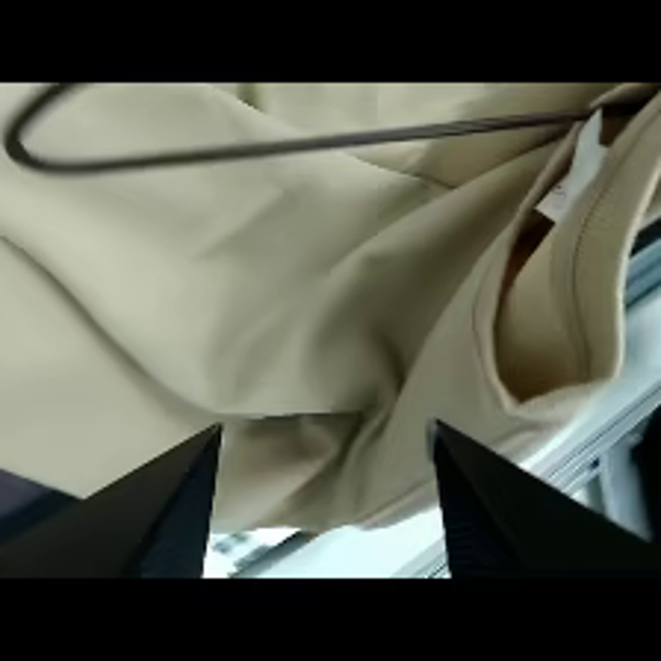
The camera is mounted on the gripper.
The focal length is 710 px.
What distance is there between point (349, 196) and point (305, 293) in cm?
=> 5.6
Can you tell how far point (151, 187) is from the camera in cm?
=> 33.1
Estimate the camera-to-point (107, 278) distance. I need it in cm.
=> 33.2
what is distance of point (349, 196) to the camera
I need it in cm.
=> 36.5
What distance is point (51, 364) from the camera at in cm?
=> 34.0
